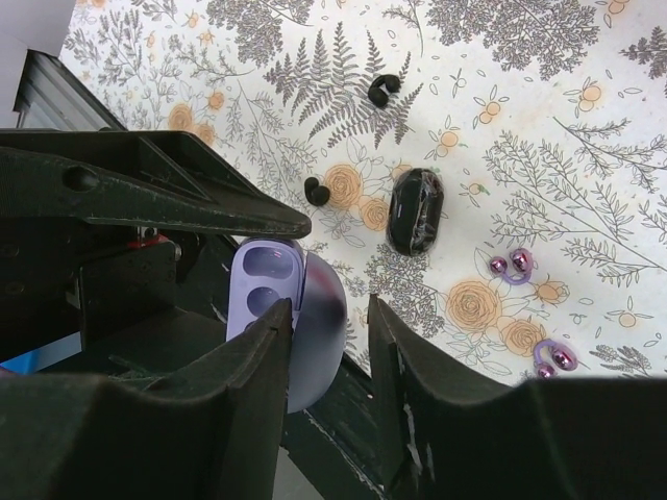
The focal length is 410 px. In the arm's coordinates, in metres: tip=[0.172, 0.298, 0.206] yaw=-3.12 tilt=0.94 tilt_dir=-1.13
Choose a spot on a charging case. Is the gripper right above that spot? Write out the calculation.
Charging case: at (272, 270)
Going straight down, the gripper lands at: (337, 305)
Offset right in the image ≈ -0.023 m
Offset up in the image ≈ 0.012 m
Image right, in the arm's axes = (cos(yaw), sin(yaw)) = (cos(-3.12), sin(-3.12)) = (-1.000, -0.022)
Image up, in the arm's axes = (-sin(yaw), cos(yaw)) = (0.022, -1.000)
Move = offset right · image right + offset up · image up = -0.023 · (-1.000, -0.022) + 0.012 · (0.022, -1.000) = (0.023, -0.011) m
Target = tip + move = (0.172, 0.298) + (0.023, -0.011) = (0.195, 0.287) m
Distance to move = √(0.023² + (-0.011)²) = 0.025 m
Lined up (within 0.02 m)? 0.025 ≥ 0.02, so no
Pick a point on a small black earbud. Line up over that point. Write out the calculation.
Small black earbud: at (378, 96)
Going straight down, the gripper lands at: (337, 305)
Offset right in the image ≈ -0.057 m, ignoring height (the point only appears right of the landing spot because of the viewpoint)
Offset up in the image ≈ 0.137 m
Image right, in the arm's axes = (cos(yaw), sin(yaw)) = (cos(-3.12), sin(-3.12)) = (-1.000, -0.022)
Image up, in the arm's axes = (-sin(yaw), cos(yaw)) = (0.022, -1.000)
Move = offset right · image right + offset up · image up = -0.057 · (-1.000, -0.022) + 0.137 · (0.022, -1.000) = (0.060, -0.136) m
Target = tip + move = (0.172, 0.298) + (0.060, -0.136) = (0.232, 0.162) m
Distance to move = √(0.060² + (-0.136)²) = 0.149 m
Lined up to begin with (within 0.02 m)? 0.149 ≥ 0.02, so no
